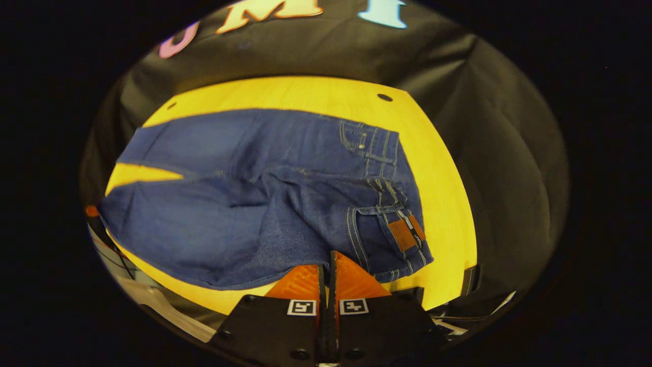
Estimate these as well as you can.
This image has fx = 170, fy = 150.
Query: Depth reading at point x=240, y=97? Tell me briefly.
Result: Estimated at 0.398 metres.
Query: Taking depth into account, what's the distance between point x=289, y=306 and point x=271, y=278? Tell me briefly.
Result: Around 0.097 metres.
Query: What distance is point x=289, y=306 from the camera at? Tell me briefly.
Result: Maybe 0.064 metres.
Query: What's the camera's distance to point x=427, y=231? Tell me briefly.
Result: 0.230 metres.
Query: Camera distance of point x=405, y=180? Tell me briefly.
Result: Its depth is about 0.265 metres.
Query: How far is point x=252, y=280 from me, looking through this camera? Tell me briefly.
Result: I'd estimate 0.145 metres.
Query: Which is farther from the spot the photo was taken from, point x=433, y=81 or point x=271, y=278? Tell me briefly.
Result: Point x=433, y=81 is more distant.
